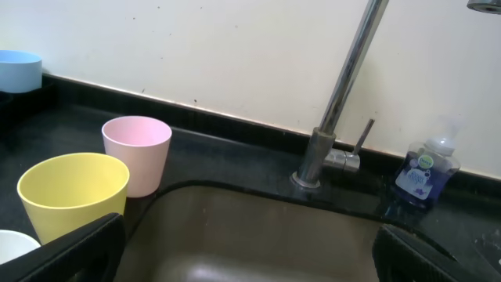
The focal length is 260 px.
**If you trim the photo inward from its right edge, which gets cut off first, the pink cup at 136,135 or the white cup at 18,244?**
the pink cup

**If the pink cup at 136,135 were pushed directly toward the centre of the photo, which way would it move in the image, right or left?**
right

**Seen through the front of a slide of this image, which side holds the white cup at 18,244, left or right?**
left

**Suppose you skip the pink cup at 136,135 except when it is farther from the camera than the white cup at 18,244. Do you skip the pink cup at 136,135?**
no

